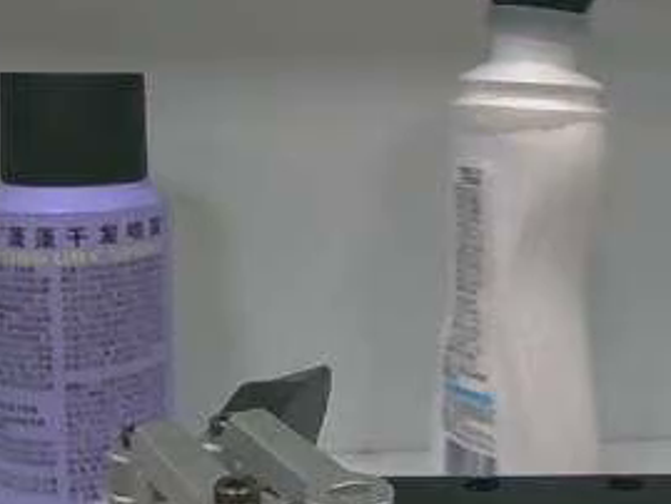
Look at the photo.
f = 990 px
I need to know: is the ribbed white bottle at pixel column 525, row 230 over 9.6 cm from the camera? Yes.
